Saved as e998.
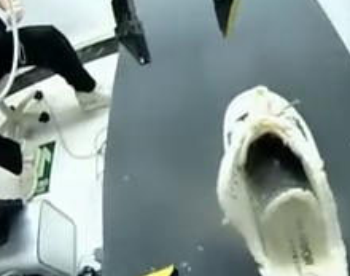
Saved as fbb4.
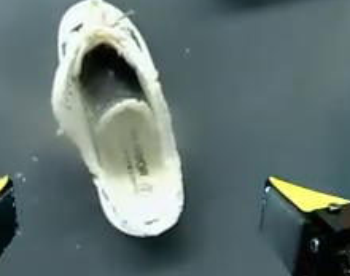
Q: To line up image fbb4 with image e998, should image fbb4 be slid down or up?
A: down
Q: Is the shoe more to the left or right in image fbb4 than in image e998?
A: left
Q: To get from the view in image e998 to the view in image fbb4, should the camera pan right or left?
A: right
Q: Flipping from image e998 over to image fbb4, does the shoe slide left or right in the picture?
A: left
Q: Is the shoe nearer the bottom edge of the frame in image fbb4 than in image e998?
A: no
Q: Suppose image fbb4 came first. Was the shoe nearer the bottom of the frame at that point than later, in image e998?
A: no
